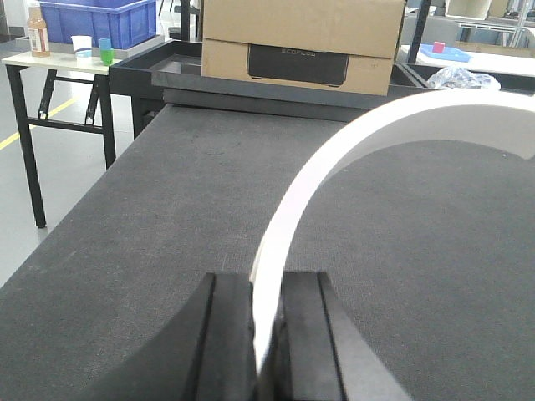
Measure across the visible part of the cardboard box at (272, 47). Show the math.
Physical size ≈ 45.7 cm
Endpoints: (202, 47), (396, 47)
Apparent size = 396 - 202 = 194 px
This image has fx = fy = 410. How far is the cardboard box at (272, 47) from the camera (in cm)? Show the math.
Distance = focal length · physical size / apparent size = 410 · 45.7 / 194 = 96.6 cm
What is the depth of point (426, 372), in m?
0.403
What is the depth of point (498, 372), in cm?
40.8
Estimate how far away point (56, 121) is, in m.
1.583
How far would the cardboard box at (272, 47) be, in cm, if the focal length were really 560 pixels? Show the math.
Distance = focal length · physical size / apparent size = 560 · 45.7 / 194 = 131.9 cm
